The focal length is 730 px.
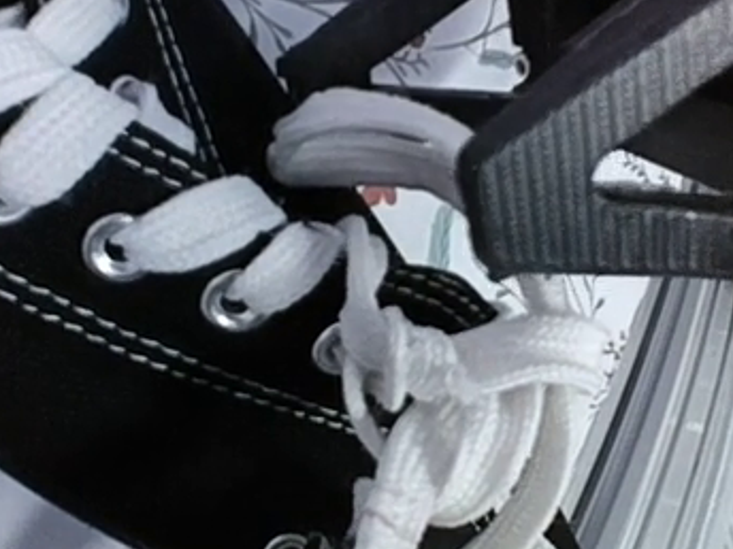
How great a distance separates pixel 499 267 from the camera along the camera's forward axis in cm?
8.1

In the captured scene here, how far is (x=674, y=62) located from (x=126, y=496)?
0.288 ft

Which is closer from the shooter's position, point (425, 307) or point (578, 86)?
point (578, 86)

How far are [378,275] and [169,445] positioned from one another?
1.47 inches

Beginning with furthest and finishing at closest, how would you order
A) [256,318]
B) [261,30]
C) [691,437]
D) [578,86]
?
1. [691,437]
2. [261,30]
3. [256,318]
4. [578,86]

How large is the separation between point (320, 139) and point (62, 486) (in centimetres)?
5.9

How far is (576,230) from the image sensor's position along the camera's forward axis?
3.17 inches

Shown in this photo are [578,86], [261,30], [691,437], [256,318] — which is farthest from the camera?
[691,437]

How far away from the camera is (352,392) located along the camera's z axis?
8.8 cm

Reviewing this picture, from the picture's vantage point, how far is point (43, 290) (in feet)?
0.274

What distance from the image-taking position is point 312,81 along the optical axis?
0.401ft

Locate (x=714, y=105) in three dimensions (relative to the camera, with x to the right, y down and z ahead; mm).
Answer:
(67, -31, 126)

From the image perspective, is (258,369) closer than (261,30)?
Yes

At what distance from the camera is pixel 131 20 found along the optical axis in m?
0.100

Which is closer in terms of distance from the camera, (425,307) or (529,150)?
(529,150)

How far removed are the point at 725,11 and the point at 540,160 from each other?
28 millimetres

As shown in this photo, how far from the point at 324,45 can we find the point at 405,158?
0.037m

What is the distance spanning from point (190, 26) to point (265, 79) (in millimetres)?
18

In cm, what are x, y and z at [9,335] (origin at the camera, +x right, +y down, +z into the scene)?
(-4.4, 0.8, 8.2)

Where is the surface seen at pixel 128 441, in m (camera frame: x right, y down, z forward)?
(-0.032, 0.023, 0.093)

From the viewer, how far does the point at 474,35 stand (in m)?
0.219

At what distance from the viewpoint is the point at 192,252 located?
86mm

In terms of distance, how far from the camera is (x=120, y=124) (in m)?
0.081
